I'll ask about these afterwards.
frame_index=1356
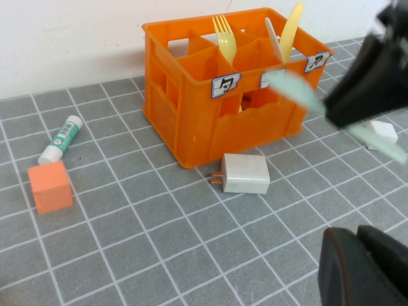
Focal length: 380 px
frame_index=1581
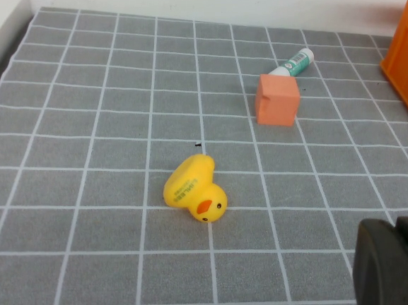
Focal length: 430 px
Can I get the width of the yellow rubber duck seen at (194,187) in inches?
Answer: 1.8
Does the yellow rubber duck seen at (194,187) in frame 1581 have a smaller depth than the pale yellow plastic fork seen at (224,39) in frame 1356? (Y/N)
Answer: Y.
